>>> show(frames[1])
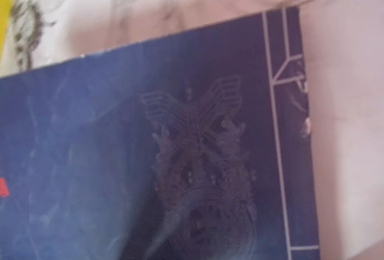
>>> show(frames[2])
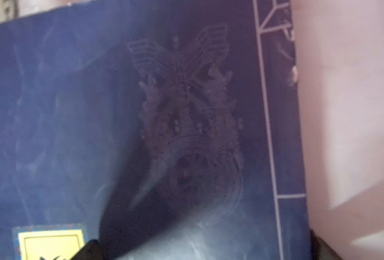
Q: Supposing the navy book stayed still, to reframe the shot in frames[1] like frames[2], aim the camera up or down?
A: down
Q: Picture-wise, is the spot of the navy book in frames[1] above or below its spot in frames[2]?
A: below
